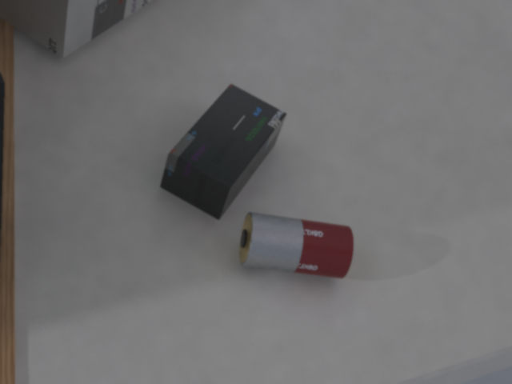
**How far off is the box at pixel (222, 151) from whoever took this picture, in millimeters? Digits only.**
387

**what is distance of the spot at pixel (289, 138) to the camera
(in millimeters) Digits only.**
446

**i need the depth for the spot at pixel (228, 173)
(in millimeters) Digits only.**
379

**So how far away from us is the spot at pixel (0, 182) in this picture, in millimeters? Digits only.**
280

**Which one is more in the foreground, the spot at pixel (287, 141) or the spot at pixel (305, 230)?**
spot at pixel (305, 230)

